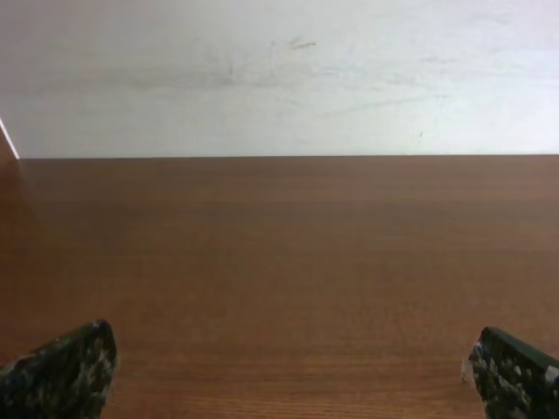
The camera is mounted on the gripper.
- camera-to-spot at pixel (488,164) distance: 22 inches
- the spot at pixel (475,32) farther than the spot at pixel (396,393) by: 10 inches
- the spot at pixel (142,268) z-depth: 16 inches
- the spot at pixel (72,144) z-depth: 27 inches
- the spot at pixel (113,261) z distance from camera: 16 inches
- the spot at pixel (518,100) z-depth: 21 inches
